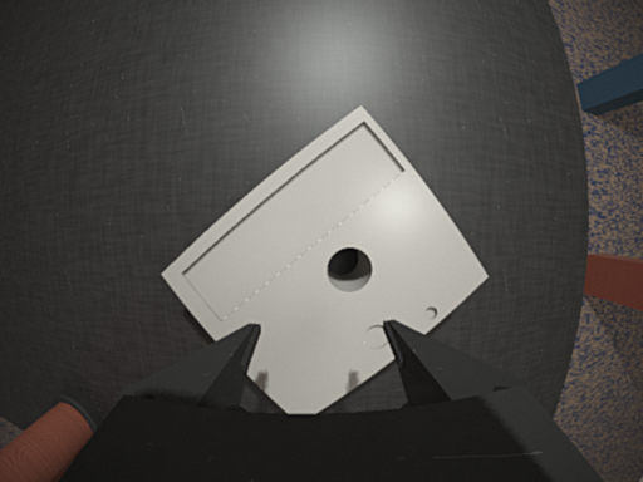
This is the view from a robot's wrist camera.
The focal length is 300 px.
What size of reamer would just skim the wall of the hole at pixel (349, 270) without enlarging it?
3.0 centimetres.
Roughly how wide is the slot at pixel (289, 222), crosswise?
4.3 centimetres.
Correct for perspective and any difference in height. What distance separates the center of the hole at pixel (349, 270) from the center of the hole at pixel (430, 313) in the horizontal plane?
6.7 centimetres.
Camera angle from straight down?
4°.
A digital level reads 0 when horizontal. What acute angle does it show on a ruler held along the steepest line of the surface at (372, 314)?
0°.
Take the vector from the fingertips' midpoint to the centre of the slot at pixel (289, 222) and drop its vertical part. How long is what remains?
4.9 centimetres.
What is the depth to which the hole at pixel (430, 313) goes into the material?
0.4 centimetres.
